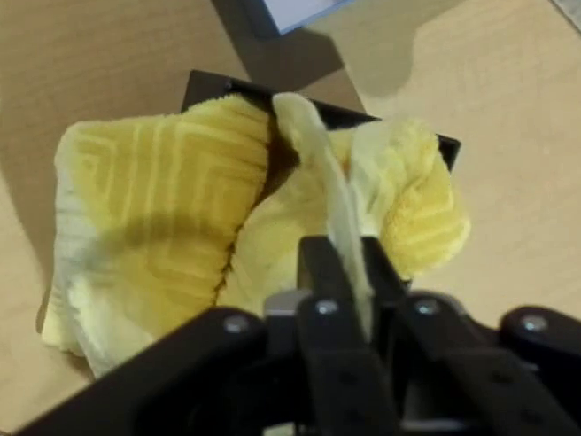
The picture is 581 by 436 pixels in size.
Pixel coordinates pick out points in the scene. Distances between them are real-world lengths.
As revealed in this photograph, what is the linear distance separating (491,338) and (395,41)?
0.317 meters

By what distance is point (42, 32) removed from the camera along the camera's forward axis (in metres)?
0.355

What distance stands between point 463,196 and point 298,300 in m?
0.337

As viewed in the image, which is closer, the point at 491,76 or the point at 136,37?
the point at 136,37

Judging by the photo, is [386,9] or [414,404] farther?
[386,9]

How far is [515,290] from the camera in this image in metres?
0.488

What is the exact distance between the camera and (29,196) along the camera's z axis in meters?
0.374

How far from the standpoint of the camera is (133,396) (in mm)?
98

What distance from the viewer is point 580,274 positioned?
50.0 cm

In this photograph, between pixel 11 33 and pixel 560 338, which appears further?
pixel 11 33

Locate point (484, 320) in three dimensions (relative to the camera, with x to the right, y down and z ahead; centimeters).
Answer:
(14.0, 7.5, 48.8)

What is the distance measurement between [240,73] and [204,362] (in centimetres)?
30.4

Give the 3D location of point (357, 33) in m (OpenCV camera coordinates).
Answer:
(0.040, -0.114, 0.407)

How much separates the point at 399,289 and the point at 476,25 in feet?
1.085

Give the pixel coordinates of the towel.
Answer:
(161, 194)

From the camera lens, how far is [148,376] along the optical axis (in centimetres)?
10.3

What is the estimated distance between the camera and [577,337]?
12.2 cm

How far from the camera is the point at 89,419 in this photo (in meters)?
0.092
